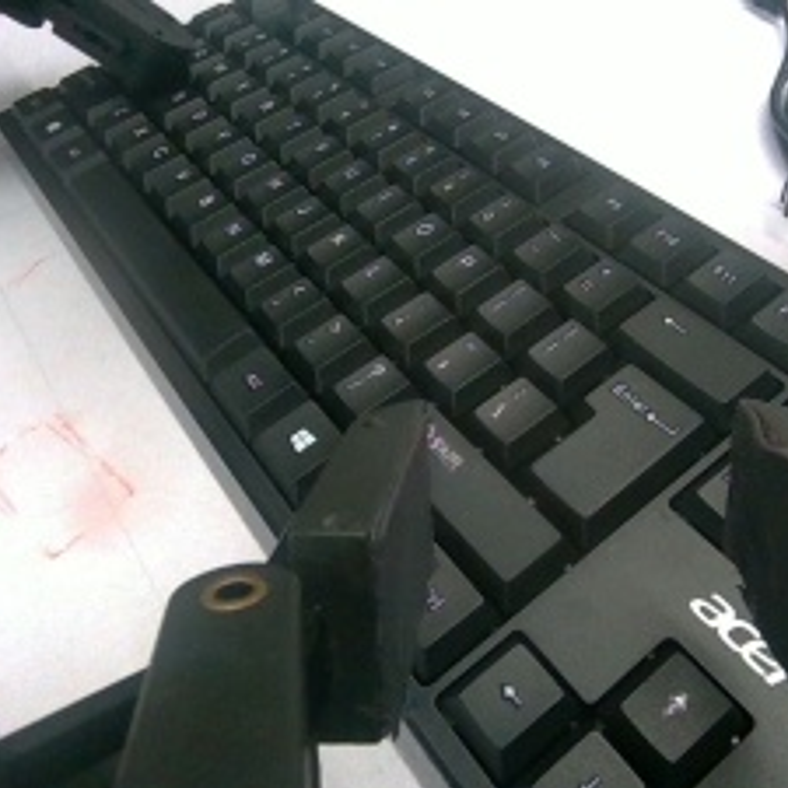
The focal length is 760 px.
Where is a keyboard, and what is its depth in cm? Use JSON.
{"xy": [358, 246], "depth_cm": 20.1}
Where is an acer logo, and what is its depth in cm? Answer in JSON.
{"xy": [712, 607], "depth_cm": 13.5}
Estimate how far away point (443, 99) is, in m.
0.24
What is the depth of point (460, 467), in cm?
15.5
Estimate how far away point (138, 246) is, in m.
0.22
